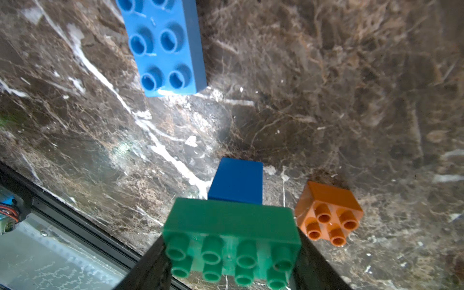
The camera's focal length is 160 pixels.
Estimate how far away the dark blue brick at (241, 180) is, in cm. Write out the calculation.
Real size ~ 3.2 cm
Edges: (213, 178), (262, 183)
Size in pixels = sqrt((262 - 213)**2 + (183 - 178)**2) = 49 px
Depth = focal length * real size / size in pixels = 160 * 3.2 / 49 = 10.4 cm
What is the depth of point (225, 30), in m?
0.089
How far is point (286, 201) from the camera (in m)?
0.135
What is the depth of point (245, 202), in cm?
9.4
